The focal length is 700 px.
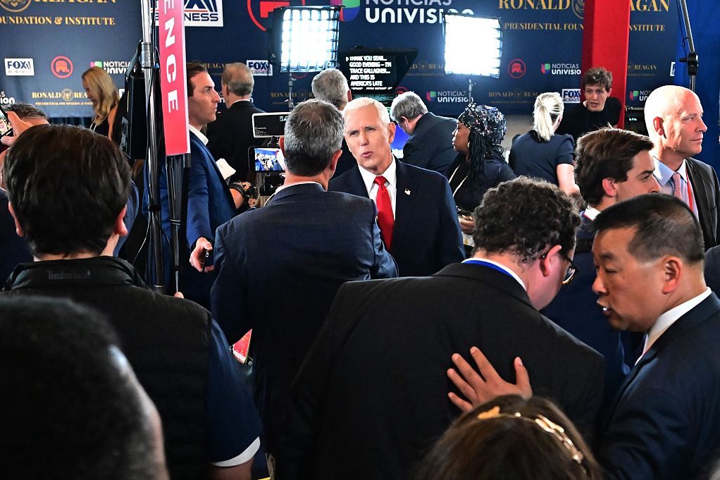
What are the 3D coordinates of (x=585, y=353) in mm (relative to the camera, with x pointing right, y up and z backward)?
(437, -220, -1355)

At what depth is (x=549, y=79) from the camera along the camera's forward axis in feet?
33.8

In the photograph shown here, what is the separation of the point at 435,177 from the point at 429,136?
2037mm

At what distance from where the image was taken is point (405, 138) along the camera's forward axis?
6.75 m

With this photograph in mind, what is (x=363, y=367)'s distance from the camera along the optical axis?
1.45 meters

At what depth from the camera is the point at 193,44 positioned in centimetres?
952

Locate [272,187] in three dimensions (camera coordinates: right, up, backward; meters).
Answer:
(-0.46, 0.28, -3.64)

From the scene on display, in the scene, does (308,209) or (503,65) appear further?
(503,65)

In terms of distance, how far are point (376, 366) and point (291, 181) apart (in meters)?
0.88

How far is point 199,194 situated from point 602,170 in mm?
1656

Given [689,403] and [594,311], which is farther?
[594,311]

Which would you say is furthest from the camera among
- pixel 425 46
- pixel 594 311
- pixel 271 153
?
pixel 425 46

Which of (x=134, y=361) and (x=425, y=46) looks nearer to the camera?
(x=134, y=361)

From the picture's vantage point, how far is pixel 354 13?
9.72m

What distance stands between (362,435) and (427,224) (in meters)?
1.45

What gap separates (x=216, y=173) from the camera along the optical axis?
3108mm

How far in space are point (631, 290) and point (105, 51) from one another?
9031 millimetres

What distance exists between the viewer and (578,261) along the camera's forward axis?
186 cm

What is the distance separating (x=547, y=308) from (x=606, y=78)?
495 centimetres

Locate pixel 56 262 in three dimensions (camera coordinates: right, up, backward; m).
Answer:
(-0.55, -0.04, -1.27)

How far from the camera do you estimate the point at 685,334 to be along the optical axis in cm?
137

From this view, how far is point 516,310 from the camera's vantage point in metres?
1.39

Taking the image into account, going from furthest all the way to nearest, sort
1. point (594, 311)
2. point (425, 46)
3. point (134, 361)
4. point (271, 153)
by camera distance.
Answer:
1. point (425, 46)
2. point (271, 153)
3. point (594, 311)
4. point (134, 361)
